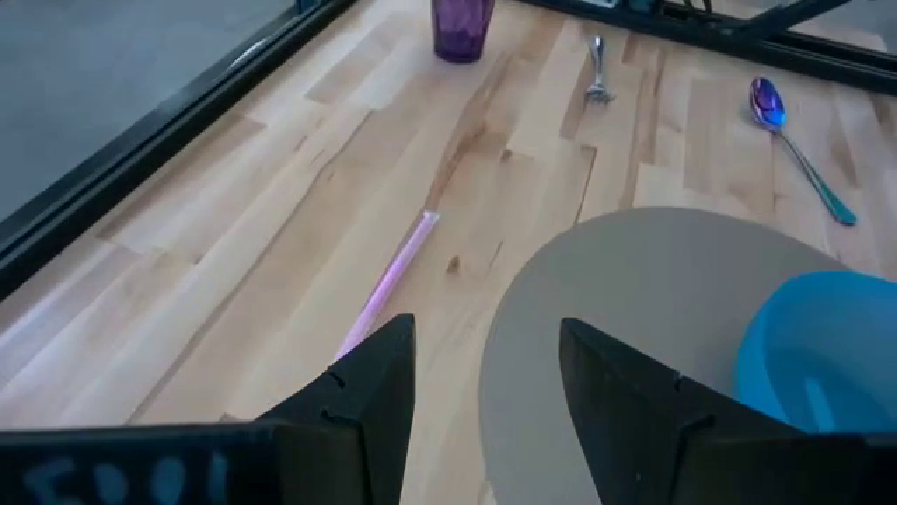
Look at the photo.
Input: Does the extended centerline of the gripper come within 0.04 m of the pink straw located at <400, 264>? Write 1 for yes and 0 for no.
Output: 0
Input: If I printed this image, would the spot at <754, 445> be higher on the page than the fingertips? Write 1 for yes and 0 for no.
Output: 0.
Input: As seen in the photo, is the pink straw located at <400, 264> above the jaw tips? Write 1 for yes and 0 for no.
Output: 1.
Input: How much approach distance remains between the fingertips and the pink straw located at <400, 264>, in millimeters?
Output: Approximately 237 mm.
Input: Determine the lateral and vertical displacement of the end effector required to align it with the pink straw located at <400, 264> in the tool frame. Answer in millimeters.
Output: Left: 52 mm, down: 73 mm.
